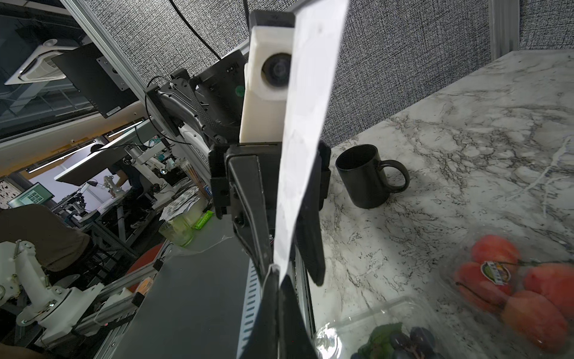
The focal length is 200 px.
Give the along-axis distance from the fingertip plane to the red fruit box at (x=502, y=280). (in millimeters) The forward distance from the fingertips along the gripper's pointing direction to the red fruit box at (x=502, y=280) is 81 millimeters.
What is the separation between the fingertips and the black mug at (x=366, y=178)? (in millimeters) The black mug at (x=366, y=178) is located 342 millimeters from the end effector's fingertips.
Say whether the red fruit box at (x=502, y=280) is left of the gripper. no
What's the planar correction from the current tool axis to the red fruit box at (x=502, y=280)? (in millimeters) To line the gripper up with the red fruit box at (x=502, y=280) in its own frame, it should move 232 millimeters right and 98 millimeters down.
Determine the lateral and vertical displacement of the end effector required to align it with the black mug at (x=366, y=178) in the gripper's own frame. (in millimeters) Aligning the claw with the black mug at (x=366, y=178) in the end effector's frame takes 166 millimeters right and 92 millimeters down.
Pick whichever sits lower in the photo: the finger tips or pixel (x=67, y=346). In the photo, pixel (x=67, y=346) appears lower than the finger tips.
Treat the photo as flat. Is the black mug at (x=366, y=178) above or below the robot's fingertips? The black mug at (x=366, y=178) appears above the robot's fingertips in the photo.
